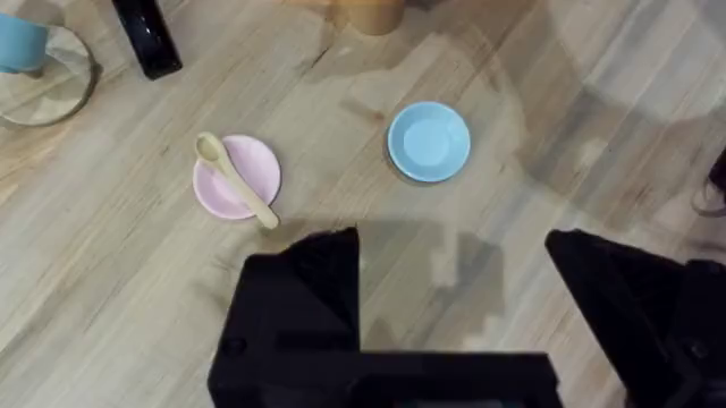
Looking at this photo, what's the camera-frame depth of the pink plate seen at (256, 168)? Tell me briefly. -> About 39 centimetres.
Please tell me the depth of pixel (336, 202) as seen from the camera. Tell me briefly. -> Estimated at 39 centimetres.
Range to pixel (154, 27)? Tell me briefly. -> Roughly 38 centimetres.
